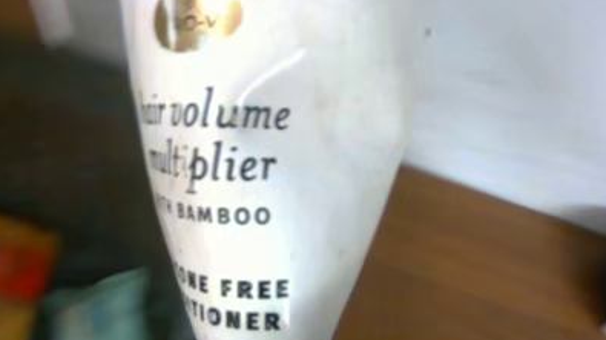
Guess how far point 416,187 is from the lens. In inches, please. 26.0in
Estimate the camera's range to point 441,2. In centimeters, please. 48.7cm
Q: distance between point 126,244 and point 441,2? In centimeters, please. 38.8cm
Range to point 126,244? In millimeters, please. 487mm
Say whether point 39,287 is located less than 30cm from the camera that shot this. nope
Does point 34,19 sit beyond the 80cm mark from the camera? nope
